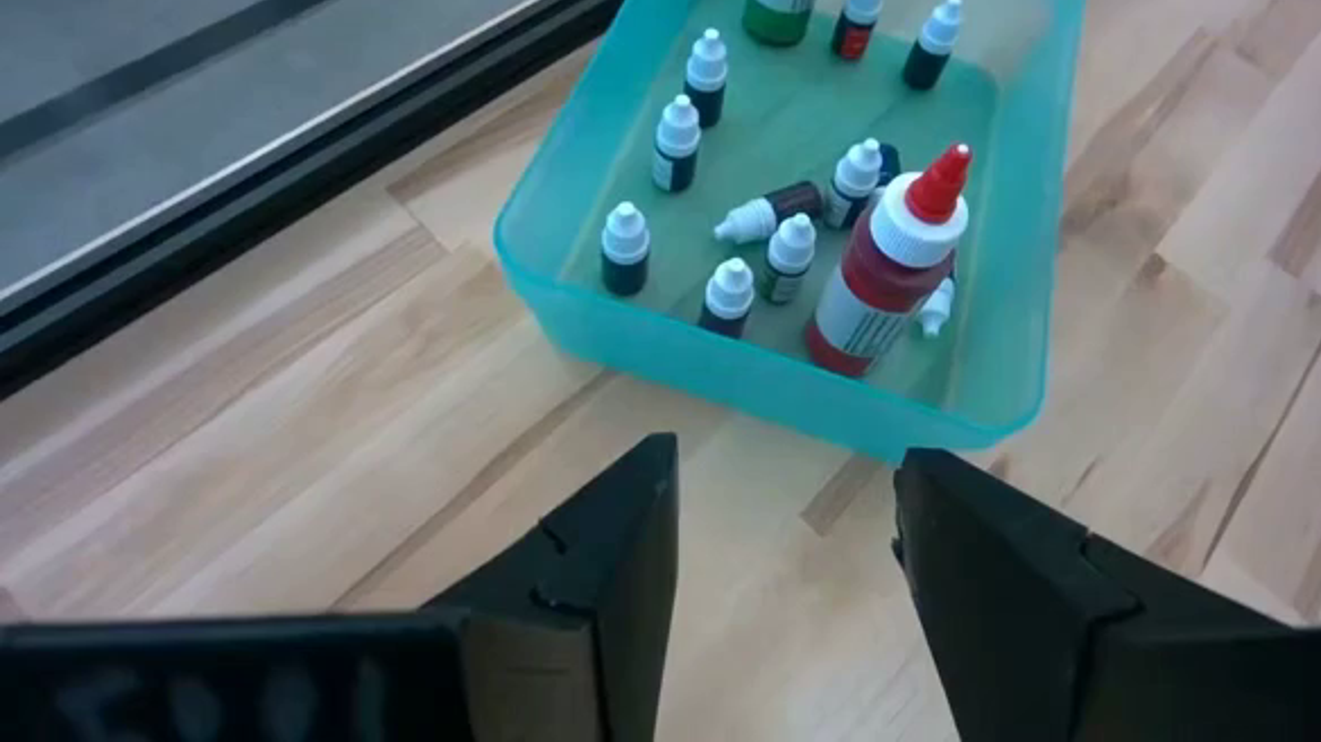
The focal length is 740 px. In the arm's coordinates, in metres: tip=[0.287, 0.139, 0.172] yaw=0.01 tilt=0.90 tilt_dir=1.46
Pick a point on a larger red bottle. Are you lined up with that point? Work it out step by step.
Larger red bottle: at (890, 279)
Going straight down, the gripper lands at: (685, 646)
Offset right in the picture ≈ 0.054 m
Offset up in the picture ≈ 0.099 m
Picture right, in the arm's axes = (cos(yaw), sin(yaw)) = (cos(0.01), sin(0.01)) = (1.000, 0.010)
Picture up, in the arm's axes = (-sin(yaw), cos(yaw)) = (-0.010, 1.000)
Move = offset right × picture right + offset up × picture up = 0.054 × (1.000, 0.010) + 0.099 × (-0.010, 1.000) = (0.053, 0.100) m
Goal = tip + move = (0.287, 0.139) + (0.053, 0.100) = (0.340, 0.239) m
Distance to move = √(0.053² + 0.100²) = 0.113 m
Lined up (within 0.02 m)? 0.113 ≥ 0.02, so no
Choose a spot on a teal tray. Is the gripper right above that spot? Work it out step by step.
Teal tray: at (566, 288)
Going straight down, the gripper lands at: (685, 646)
Offset right in the picture ≈ -0.048 m
Offset up in the picture ≈ 0.093 m
Picture right, in the arm's axes = (cos(yaw), sin(yaw)) = (cos(0.01), sin(0.01)) = (1.000, 0.010)
Picture up, in the arm's axes = (-sin(yaw), cos(yaw)) = (-0.010, 1.000)
Move = offset right × picture right + offset up × picture up = -0.048 × (1.000, 0.010) + 0.093 × (-0.010, 1.000) = (-0.049, 0.093) m
Goal = tip + move = (0.287, 0.139) + (-0.049, 0.093) = (0.238, 0.232) m
Distance to move = √((-0.049)² + 0.093²) = 0.105 m
Lined up (within 0.02 m)? 0.105 ≥ 0.02, so no
